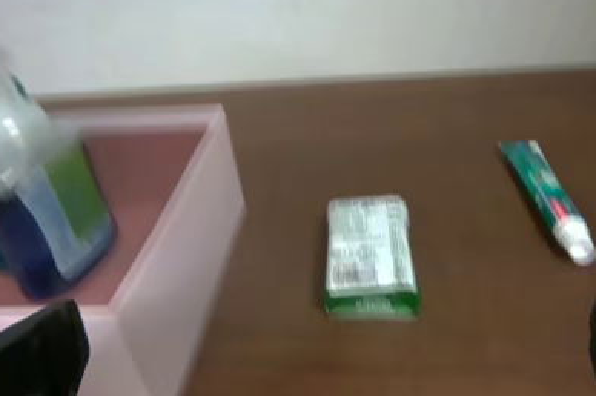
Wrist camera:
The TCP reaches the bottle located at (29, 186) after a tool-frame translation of 18.3 cm to the left, 7.9 cm down and 19.4 cm forward.
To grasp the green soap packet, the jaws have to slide right.
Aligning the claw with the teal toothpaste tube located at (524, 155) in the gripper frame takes 16.6 cm to the right and 11.2 cm down.
